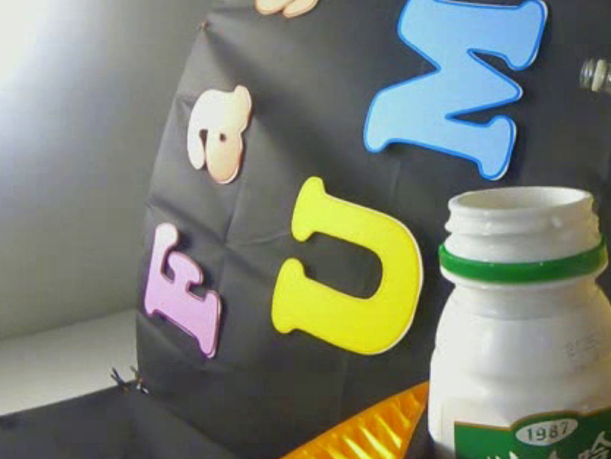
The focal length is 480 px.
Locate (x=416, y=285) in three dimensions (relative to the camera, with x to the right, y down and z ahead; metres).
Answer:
(0.175, 0.102, 0.753)

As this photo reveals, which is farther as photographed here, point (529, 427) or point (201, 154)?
point (201, 154)

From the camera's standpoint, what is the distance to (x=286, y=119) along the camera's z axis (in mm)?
945

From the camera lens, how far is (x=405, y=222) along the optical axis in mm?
770

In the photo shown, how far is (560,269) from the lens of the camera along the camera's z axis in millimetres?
88

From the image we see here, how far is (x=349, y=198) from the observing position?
841mm

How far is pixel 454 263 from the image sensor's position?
102mm

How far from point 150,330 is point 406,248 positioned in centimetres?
87.3

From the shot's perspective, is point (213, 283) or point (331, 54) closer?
point (331, 54)

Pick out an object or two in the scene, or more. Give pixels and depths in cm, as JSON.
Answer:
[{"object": "white juice bottle", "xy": [537, 392], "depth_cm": 9.0}]

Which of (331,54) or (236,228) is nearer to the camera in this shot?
(331,54)

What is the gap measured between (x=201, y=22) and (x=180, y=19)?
3.07 inches

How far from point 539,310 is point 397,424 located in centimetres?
5.5

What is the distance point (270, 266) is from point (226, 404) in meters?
0.43

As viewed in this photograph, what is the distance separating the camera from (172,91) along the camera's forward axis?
127.1cm

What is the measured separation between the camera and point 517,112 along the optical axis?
2.124 ft

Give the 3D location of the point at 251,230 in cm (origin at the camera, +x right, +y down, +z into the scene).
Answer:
(-11.5, 0.5, 100.1)

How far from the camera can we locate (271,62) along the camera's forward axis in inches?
38.87
